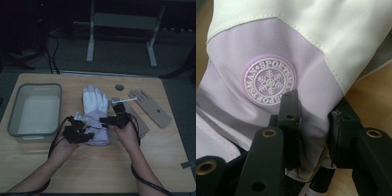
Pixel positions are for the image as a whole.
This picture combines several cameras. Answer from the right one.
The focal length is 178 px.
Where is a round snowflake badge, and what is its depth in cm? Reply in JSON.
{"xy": [269, 81], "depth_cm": 9.2}
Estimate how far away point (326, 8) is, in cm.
8.2
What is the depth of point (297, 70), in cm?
9.3
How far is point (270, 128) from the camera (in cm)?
7.2
